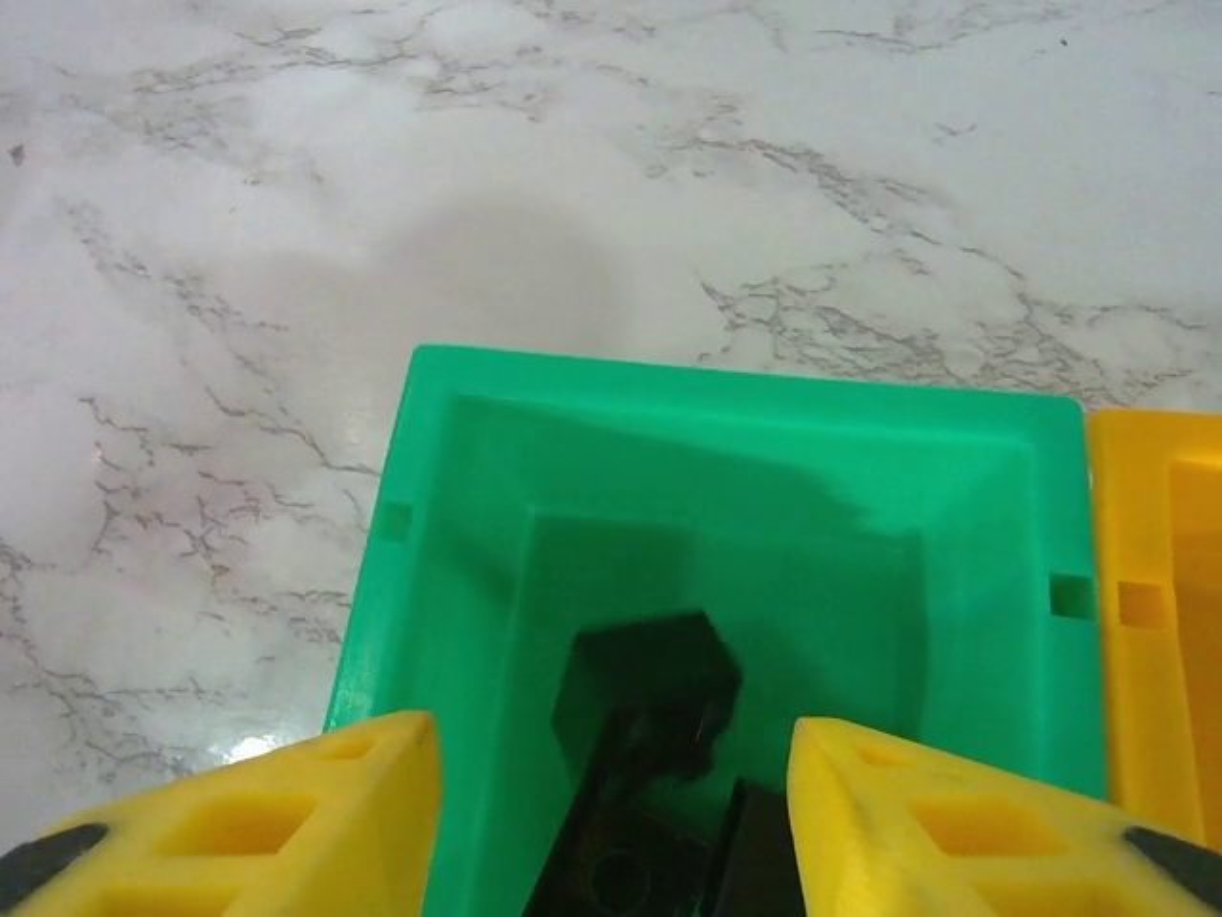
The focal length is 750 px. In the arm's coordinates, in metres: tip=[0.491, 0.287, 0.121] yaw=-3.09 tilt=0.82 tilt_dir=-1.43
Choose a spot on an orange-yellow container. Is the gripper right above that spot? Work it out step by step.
Orange-yellow container: at (1156, 463)
Spot straight below the gripper: (646, 760)
Gap right in the picture ≈ 0.086 m
Gap up in the picture ≈ 0.046 m
Picture right, in the arm's axes = (cos(yaw), sin(yaw)) = (cos(-3.09), sin(-3.09)) = (-0.999, -0.052)
Picture up, in the arm's axes = (-sin(yaw), cos(yaw)) = (0.052, -0.999)
Move = gap right × picture right + gap up × picture up = 0.086 × (-0.999, -0.052) + 0.046 × (0.052, -0.999) = (-0.084, -0.050) m
New position = tip + move = (0.491, 0.287) + (-0.084, -0.050) = (0.407, 0.237) m
Distance to move = √((-0.084)² + (-0.050)²) = 0.098 m
Lined up (within 0.02 m)? 0.098 ≥ 0.02, so no
